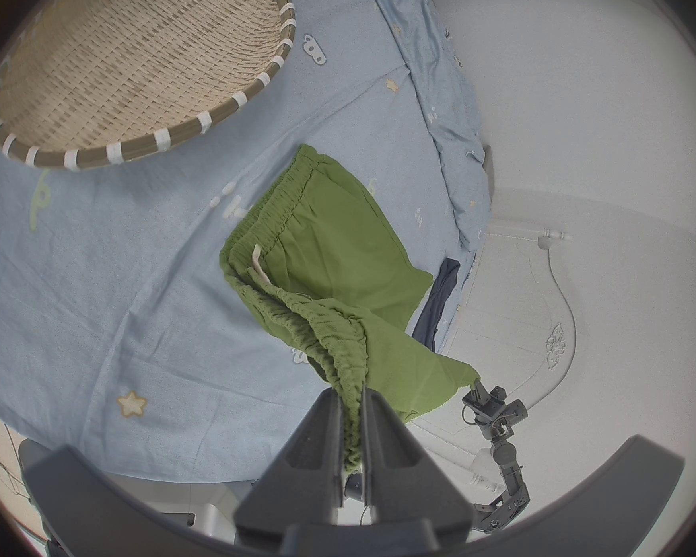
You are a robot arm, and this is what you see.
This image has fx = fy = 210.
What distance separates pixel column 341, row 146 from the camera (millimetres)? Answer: 270
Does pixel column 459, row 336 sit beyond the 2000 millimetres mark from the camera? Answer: No
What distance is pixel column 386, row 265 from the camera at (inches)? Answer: 14.7
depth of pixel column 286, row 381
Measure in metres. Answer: 0.288
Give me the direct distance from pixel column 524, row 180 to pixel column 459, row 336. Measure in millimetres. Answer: 1389
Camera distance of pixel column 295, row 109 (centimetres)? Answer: 20.5
